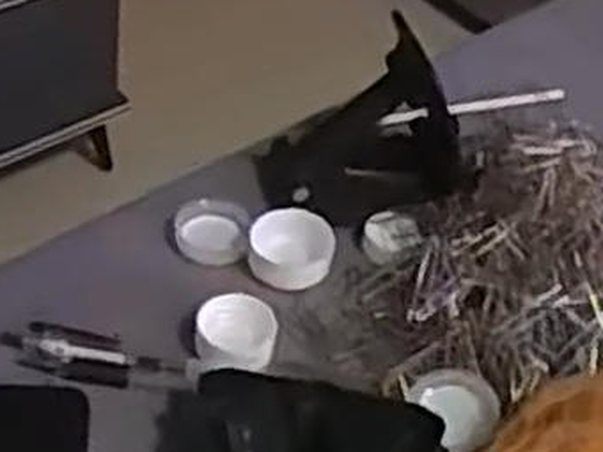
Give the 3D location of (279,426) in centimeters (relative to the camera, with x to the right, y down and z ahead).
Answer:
(-1.0, 9.1, 53.3)

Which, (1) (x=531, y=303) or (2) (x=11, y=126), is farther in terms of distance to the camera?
(2) (x=11, y=126)

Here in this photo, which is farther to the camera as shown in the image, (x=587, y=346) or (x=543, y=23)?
(x=543, y=23)

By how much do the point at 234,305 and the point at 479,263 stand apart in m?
0.12

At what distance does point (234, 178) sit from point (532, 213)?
0.16m

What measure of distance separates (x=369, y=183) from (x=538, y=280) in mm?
132

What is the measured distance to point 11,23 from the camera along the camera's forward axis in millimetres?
1396

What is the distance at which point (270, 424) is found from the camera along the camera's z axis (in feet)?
1.75

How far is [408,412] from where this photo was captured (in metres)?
0.53

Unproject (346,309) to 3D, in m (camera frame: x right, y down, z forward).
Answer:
(0.023, 0.043, 0.605)

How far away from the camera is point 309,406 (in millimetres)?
536

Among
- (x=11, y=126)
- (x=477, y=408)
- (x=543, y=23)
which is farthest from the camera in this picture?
(x=11, y=126)

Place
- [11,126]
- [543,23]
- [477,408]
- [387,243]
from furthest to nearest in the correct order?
1. [11,126]
2. [543,23]
3. [387,243]
4. [477,408]

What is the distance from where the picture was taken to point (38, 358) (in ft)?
1.80

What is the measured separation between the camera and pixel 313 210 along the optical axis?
2.057ft

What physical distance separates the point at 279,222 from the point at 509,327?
13.6 centimetres

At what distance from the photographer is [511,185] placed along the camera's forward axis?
639 millimetres

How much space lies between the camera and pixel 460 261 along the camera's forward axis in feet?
1.93

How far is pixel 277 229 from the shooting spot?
2.068 feet

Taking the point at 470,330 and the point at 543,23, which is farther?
the point at 543,23

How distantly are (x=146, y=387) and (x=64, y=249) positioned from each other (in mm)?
116

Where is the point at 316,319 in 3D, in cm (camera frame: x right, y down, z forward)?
(0.8, 4.9, 61.1)

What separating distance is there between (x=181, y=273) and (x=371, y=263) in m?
0.10
